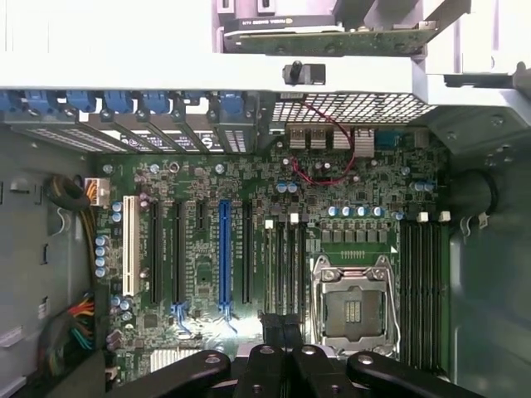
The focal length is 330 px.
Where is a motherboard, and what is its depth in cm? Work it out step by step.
Location: (214, 240)
Edge pixels: (96, 269), (401, 241)
Size in the image = sqrt((401 - 96)^2 + (269 - 241)^2) = 306 px
Physical size ≈ 27.6 cm
Depth = focal length * physical size / size in the image = 330 * 27.6 / 306 = 29.8 cm
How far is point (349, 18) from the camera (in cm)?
30.3
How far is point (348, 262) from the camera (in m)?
0.30
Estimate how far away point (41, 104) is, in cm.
17.6
